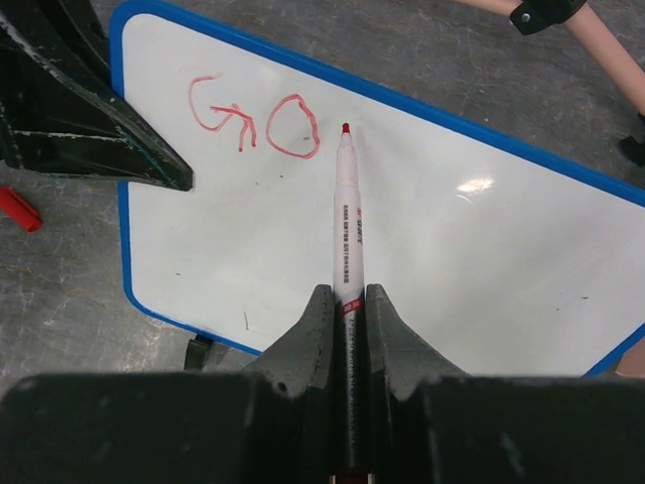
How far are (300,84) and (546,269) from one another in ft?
0.490

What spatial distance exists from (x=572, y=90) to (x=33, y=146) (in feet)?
1.323

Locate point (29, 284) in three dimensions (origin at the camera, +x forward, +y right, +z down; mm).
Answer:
(341, -217, 32)

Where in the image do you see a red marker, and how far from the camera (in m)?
(347,222), 0.150 m

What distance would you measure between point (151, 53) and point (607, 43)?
1.006 ft

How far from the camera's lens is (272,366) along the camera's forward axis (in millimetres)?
80

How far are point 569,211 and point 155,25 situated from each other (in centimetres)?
19.9

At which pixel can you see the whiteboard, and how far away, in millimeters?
(457, 252), 219 millimeters

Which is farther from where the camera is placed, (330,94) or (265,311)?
(265,311)

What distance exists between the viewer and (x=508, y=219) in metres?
0.201

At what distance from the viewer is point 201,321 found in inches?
12.15

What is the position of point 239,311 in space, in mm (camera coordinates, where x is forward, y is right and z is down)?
(293, -54, 46)

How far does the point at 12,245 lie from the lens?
344mm

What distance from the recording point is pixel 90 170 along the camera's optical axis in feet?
0.768

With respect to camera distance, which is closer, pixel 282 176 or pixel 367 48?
pixel 282 176

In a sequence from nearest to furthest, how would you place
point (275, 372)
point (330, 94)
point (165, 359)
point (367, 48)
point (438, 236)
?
point (275, 372) → point (330, 94) → point (438, 236) → point (165, 359) → point (367, 48)

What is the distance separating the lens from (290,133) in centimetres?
20.5

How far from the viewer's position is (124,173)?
23.4 centimetres

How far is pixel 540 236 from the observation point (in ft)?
0.663
